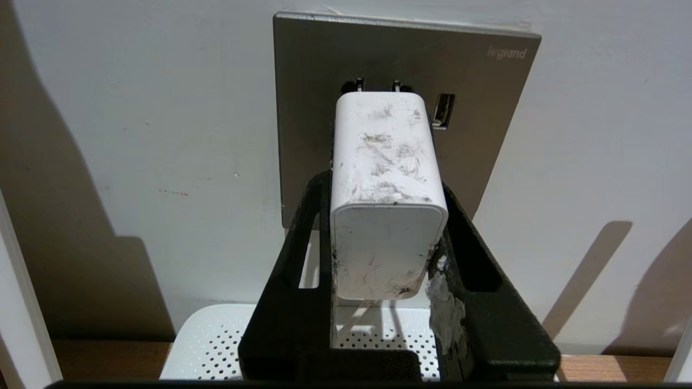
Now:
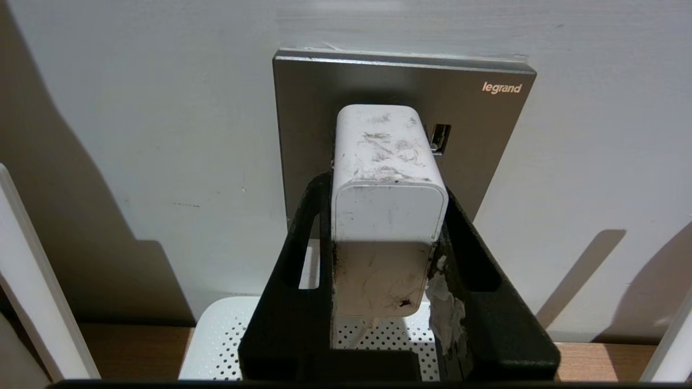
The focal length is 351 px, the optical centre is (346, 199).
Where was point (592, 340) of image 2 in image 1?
[602, 352]
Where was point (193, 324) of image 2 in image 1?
[172, 337]
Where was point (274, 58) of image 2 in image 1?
[275, 16]
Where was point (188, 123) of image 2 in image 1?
[181, 97]
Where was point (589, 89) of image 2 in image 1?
[591, 61]
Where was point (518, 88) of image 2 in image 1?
[523, 54]
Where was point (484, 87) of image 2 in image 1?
[489, 52]
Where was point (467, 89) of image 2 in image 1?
[471, 54]
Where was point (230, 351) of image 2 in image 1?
[214, 361]
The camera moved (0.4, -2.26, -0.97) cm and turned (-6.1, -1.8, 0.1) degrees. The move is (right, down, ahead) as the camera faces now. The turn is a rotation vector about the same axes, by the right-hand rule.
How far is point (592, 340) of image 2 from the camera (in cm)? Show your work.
Match in image 1: (602, 352)
Lens distortion: small
Corrected for the turn = (602, 352) rotated by (6.1, 1.8, -0.1) degrees = (609, 312)
Shift in y = 312 - 340 = -28 px
Pixels from centre = 312 - 199 = 113 px
Depth = (focal length · move down - pixels from centre · move ahead) / shift = (351 · (-2.26) - 113 · (-0.97)) / (-28) = (-793.26 - (-109.61)) / (-28) = -683.65 / (-28) = 24.4 cm
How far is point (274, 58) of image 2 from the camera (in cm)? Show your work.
Match in image 1: (275, 16)
Lens distortion: small
Corrected for the turn = (275, 16) rotated by (6.1, 1.8, -0.1) degrees = (282, -33)
Shift in y = -33 - 58 = -91 px
Pixels from centre = -33 - 199 = -232 px
Depth = (focal length · move down - pixels from centre · move ahead) / shift = (351 · (-2.26) - (-232) · (-0.97)) / (-91) = (-793.26 - 225.04) / (-91) = -1018.3 / (-91) = 11.2 cm
